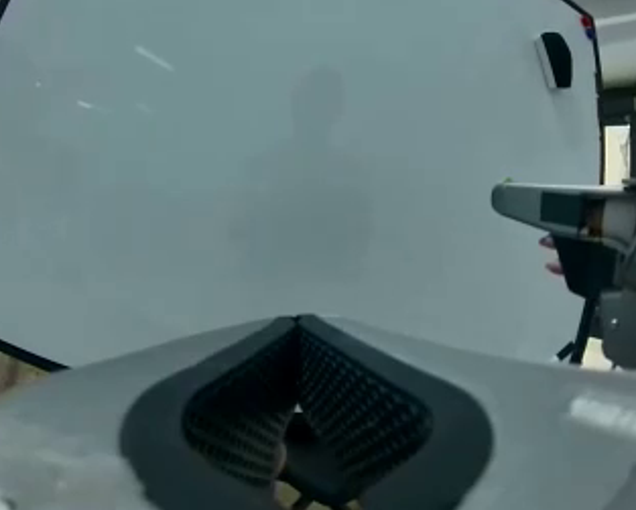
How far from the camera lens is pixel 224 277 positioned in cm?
39.1

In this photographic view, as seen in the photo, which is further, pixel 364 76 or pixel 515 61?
pixel 515 61

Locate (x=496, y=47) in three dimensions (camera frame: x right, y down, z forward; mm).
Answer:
(336, -344, 427)

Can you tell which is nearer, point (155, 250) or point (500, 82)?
point (155, 250)

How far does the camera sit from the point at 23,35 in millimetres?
247

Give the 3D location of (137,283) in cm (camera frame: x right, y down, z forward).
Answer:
(-22.9, 4.7, 36.7)

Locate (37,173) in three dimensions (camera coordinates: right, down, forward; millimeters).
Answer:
(-372, -82, 304)

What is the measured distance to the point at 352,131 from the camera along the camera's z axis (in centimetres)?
39.2

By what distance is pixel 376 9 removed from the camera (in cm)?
36.5

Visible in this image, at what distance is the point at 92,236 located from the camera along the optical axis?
341mm

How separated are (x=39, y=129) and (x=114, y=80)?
0.129 m

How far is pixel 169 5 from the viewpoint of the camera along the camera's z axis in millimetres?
294

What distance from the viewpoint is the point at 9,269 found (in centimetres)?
32.0

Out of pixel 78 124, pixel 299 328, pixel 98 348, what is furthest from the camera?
pixel 98 348

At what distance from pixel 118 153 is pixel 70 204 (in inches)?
3.79

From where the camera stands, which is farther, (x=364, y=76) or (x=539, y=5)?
(x=539, y=5)

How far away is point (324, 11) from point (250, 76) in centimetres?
15.5

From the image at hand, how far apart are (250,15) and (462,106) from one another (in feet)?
1.170

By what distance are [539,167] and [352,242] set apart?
38.6cm

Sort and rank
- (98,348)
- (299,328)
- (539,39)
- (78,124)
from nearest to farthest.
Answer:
(299,328)
(78,124)
(98,348)
(539,39)

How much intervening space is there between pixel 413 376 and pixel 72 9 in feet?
1.809

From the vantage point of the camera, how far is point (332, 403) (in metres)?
0.101

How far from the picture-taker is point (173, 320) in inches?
15.26
